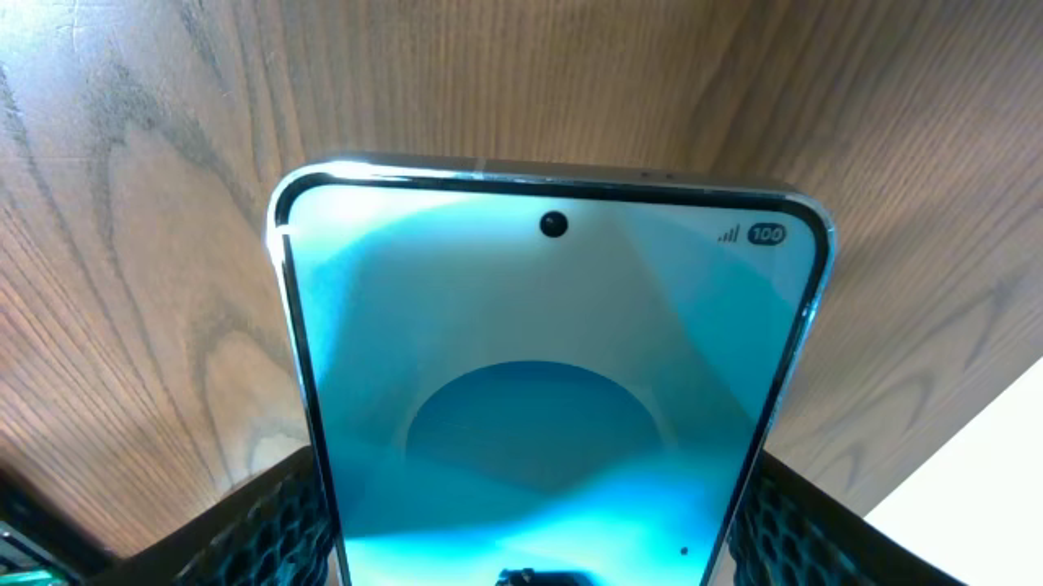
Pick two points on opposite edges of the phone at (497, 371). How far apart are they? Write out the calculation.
Real size ≈ 7.1 cm
Edge pixels: (299, 371), (791, 371)
Apparent size = 791 − 299 = 492 px
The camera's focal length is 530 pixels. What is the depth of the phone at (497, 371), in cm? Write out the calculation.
Depth = focal length × real size ÷ apparent size = 530 × 7.1 ÷ 492 = 7.6 cm
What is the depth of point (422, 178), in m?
0.06
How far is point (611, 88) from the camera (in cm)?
20.9
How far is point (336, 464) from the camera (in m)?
0.09
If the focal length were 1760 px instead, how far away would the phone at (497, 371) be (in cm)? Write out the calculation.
Depth = focal length × real size ÷ apparent size = 1760 × 7.1 ÷ 492 = 25.4 cm
